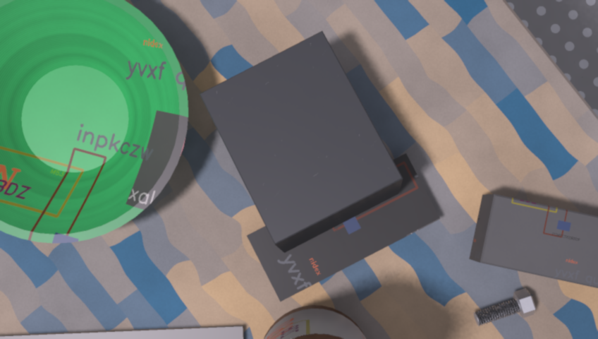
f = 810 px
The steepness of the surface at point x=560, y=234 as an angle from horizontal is 0°.
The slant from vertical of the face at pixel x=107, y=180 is 47°.
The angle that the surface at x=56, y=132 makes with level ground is 0°.
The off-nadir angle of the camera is 2°.
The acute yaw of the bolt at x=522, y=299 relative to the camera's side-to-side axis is 18°.
